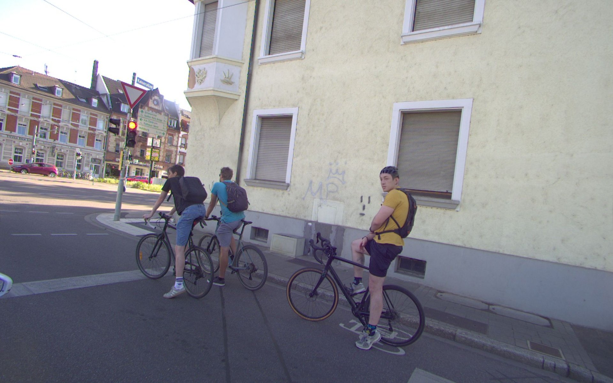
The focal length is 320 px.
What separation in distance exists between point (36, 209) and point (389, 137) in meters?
11.4

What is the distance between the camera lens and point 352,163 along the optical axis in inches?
286

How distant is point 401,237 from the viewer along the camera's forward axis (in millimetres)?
3493

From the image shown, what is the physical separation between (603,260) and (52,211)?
1424cm

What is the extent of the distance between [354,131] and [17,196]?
47.6 feet

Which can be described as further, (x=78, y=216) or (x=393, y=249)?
(x=78, y=216)

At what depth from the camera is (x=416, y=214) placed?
3501 millimetres

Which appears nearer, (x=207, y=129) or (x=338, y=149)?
(x=338, y=149)

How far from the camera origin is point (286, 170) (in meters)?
8.29

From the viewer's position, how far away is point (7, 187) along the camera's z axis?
16143 mm

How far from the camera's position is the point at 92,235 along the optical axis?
769cm

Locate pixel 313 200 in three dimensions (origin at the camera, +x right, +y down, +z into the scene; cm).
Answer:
(13, 2, 777)

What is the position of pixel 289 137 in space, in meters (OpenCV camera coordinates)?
(-0.50, -1.62, 8.45)

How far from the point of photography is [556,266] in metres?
5.23

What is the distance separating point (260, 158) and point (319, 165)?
2.05m

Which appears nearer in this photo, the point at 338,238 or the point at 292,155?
the point at 338,238

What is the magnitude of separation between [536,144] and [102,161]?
62939 millimetres

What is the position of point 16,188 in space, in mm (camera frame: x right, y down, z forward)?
(-15271, -601, 16523)

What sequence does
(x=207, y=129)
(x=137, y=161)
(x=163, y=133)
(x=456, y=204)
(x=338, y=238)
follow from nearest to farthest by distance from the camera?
(x=456, y=204)
(x=338, y=238)
(x=207, y=129)
(x=163, y=133)
(x=137, y=161)

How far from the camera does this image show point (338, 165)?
7.47 meters

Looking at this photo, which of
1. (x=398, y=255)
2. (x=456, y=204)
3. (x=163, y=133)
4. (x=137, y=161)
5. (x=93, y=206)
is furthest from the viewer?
(x=137, y=161)

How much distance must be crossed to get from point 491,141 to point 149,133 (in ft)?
33.1

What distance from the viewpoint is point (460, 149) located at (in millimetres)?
6108
